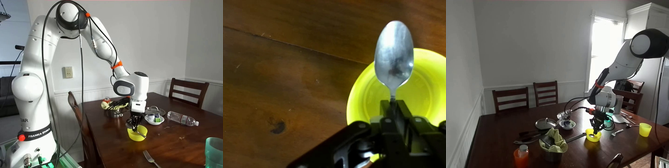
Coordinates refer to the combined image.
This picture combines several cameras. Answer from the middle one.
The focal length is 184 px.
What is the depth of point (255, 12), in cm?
19.6
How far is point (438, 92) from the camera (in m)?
0.200
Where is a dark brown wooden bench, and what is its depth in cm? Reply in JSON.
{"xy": [285, 88], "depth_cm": 21.2}
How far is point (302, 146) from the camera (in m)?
0.226
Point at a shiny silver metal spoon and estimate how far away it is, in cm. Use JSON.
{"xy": [394, 55], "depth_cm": 15.4}
